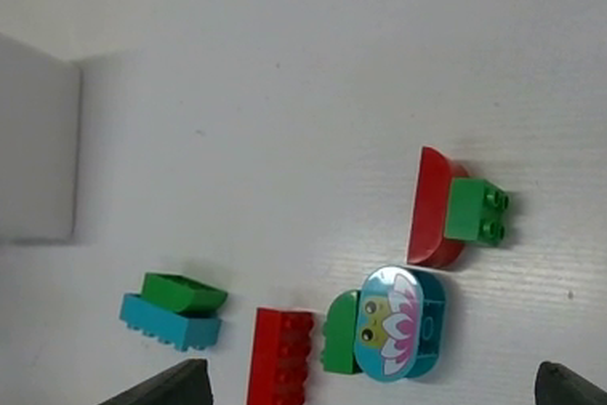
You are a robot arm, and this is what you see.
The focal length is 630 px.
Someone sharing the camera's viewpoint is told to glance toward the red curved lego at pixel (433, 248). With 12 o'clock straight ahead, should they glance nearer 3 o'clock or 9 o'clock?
3 o'clock
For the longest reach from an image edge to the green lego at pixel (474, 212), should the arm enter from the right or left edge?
left
